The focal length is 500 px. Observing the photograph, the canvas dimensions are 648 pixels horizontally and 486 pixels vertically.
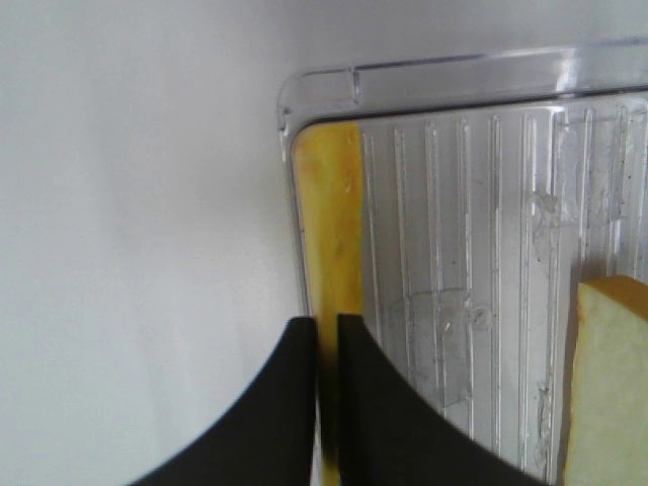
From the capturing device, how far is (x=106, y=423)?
7.88 inches

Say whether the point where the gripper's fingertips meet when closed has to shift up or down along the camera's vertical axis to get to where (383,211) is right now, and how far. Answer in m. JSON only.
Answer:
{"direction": "up", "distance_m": 0.035}

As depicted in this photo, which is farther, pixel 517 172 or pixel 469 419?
pixel 469 419

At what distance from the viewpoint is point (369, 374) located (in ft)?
0.292

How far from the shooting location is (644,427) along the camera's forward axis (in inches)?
6.43

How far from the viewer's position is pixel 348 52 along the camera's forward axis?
168 mm

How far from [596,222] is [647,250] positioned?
0.024m

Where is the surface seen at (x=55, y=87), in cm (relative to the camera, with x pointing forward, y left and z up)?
(16.7, 8.8, 4.4)

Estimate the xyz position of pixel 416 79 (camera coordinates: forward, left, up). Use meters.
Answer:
(0.172, -0.032, 0.048)

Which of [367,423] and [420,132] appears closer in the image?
[367,423]

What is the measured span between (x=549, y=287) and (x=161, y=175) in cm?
15.1

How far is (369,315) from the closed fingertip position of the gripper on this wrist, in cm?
7.6

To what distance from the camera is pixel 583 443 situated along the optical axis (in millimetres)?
194

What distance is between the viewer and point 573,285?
0.636 feet

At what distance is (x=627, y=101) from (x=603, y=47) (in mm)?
21

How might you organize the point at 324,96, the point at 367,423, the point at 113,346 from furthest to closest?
the point at 113,346, the point at 324,96, the point at 367,423

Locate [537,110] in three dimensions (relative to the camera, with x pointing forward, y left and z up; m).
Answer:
(0.176, -0.075, 0.038)

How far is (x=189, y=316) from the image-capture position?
19.0cm

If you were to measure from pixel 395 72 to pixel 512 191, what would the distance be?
0.202 ft

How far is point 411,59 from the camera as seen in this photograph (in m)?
0.170

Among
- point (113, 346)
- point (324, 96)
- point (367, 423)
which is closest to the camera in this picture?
point (367, 423)

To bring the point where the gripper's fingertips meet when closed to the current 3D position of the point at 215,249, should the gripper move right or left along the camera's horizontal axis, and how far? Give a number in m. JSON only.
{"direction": "left", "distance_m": 0.039}

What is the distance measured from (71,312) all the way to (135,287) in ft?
0.085

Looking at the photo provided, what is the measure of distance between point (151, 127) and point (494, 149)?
0.120 meters

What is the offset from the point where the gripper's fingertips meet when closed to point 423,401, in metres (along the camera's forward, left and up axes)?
(-0.039, -0.016, 0.002)

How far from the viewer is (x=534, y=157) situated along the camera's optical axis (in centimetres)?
18.1

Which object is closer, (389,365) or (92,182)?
(389,365)
